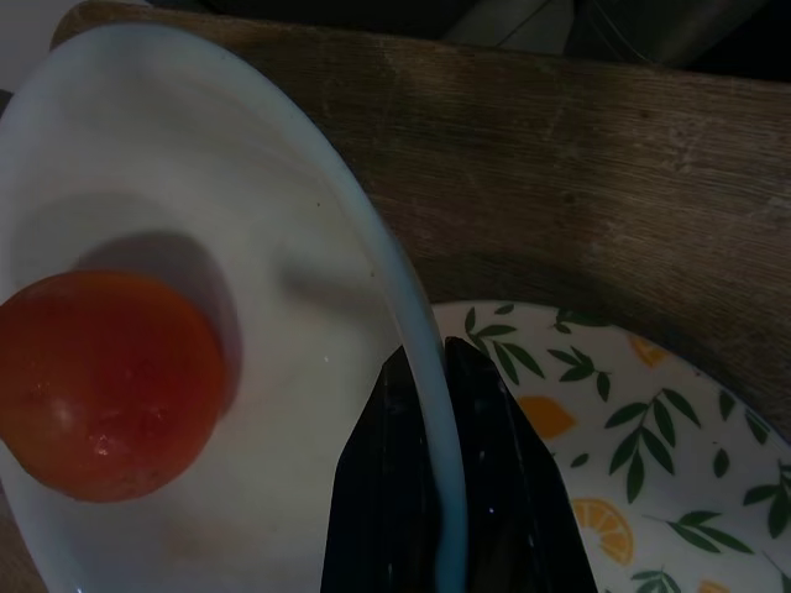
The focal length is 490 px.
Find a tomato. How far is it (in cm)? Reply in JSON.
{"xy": [106, 383], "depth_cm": 11.6}
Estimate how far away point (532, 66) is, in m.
0.179
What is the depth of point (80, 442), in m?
0.114
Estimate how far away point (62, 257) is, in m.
0.155
